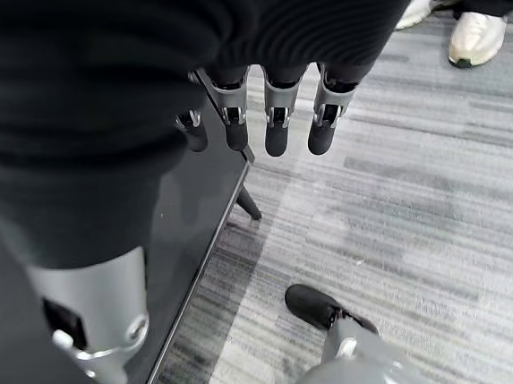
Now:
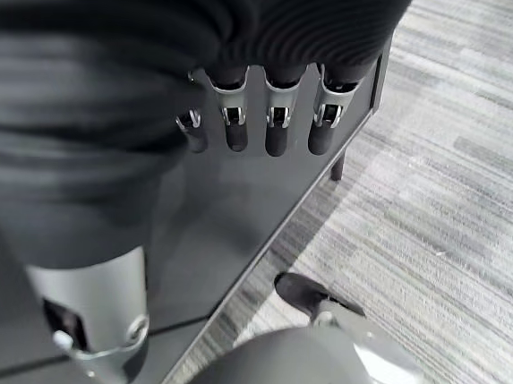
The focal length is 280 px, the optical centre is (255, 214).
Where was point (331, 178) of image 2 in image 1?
[253, 218]
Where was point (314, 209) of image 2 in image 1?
[245, 251]
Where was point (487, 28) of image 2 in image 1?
hidden
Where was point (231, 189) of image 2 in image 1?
hidden
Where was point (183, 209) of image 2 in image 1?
hidden
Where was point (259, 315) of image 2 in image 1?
[214, 376]
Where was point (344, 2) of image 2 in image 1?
on the gripper
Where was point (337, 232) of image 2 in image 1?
[269, 267]
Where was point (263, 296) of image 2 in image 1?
[216, 353]
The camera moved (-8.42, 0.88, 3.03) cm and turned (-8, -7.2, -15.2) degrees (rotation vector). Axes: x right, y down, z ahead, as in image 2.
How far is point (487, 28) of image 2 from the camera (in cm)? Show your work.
Same point in image 1: hidden, so can't triangulate
Estimated depth ≈ 61.2 cm
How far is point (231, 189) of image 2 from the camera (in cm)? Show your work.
Same point in image 1: hidden, so can't triangulate
Estimated depth ≈ 23.8 cm
